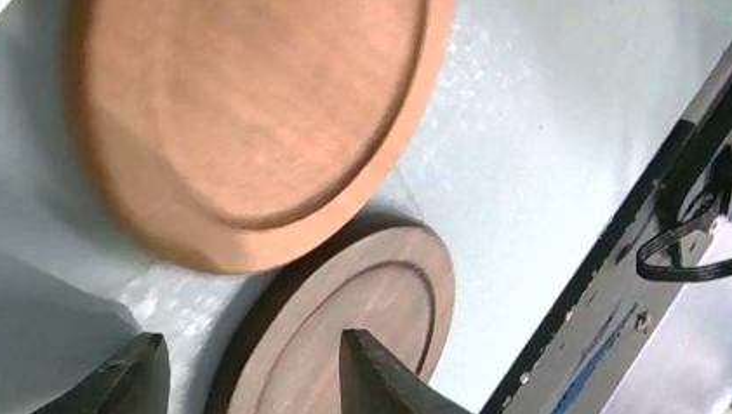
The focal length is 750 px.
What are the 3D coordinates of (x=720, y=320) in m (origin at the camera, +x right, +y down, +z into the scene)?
(0.250, 0.083, 0.574)

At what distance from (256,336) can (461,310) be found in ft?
0.331

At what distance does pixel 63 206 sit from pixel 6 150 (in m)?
0.015

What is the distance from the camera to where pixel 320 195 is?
157 millimetres

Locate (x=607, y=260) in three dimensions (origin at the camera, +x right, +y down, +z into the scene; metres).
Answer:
(0.099, 0.023, 0.330)

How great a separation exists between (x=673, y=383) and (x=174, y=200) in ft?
1.622

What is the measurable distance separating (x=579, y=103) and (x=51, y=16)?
0.186 m

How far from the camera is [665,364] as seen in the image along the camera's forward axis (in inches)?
19.53

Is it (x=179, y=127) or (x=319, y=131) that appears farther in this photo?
(x=319, y=131)

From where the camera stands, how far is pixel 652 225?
0.354 meters

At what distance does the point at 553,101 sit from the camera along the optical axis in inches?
9.39

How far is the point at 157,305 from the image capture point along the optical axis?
142mm

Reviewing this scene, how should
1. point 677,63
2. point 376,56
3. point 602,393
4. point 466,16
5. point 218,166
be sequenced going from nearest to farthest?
point 218,166 < point 376,56 < point 466,16 < point 677,63 < point 602,393

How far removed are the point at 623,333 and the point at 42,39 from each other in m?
0.334

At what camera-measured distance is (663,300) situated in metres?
0.409

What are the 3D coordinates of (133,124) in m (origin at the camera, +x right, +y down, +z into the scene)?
(-0.037, -0.013, 0.114)

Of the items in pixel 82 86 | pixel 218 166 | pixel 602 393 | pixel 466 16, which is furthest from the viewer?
pixel 602 393

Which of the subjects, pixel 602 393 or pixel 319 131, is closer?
pixel 319 131

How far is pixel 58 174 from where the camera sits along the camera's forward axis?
114mm

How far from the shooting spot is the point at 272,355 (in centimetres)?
16.7

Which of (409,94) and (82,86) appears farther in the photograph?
(409,94)

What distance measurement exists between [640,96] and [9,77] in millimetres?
240

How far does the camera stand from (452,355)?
25.7 centimetres
